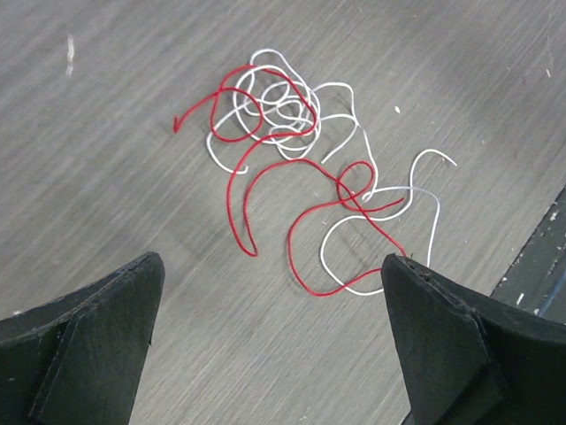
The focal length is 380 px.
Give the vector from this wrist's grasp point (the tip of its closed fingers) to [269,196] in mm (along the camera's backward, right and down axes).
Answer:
(-132, -8, -31)

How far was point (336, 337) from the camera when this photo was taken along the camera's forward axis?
0.996ft

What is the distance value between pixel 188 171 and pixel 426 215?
20.3 cm

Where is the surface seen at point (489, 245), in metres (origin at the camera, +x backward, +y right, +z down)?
(-0.355, 0.194, 0.031)

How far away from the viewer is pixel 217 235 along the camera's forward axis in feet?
0.885

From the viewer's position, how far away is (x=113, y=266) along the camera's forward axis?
0.248m

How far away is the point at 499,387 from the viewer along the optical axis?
7.2 centimetres

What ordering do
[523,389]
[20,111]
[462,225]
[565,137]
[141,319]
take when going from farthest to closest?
[565,137]
[462,225]
[20,111]
[141,319]
[523,389]

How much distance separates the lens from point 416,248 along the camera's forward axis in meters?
0.327

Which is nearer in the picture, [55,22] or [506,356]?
[506,356]

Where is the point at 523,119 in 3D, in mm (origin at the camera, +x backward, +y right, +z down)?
(-366, 233, -90)

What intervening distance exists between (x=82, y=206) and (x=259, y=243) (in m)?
0.119

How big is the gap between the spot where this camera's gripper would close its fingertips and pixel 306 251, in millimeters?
145

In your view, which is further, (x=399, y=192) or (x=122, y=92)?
(x=399, y=192)

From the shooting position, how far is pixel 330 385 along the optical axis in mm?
303

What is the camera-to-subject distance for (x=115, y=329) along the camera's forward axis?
0.337ft

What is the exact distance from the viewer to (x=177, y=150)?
0.259 m

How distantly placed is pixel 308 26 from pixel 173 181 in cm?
15.5

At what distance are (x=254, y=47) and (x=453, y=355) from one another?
0.812 feet

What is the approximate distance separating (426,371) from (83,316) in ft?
0.297

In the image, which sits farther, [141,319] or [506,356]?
[141,319]

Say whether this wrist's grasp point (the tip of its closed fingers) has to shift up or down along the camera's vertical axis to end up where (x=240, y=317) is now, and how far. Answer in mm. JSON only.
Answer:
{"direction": "down", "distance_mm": 57}

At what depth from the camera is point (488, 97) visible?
0.351 meters

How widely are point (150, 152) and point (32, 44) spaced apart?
9.2cm

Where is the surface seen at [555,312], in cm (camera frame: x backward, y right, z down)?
(-38.3, 27.8, 10.2)

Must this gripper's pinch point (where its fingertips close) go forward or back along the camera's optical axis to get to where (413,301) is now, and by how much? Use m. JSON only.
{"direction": "back", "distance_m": 0.033}

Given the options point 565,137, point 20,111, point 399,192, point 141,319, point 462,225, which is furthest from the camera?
point 565,137
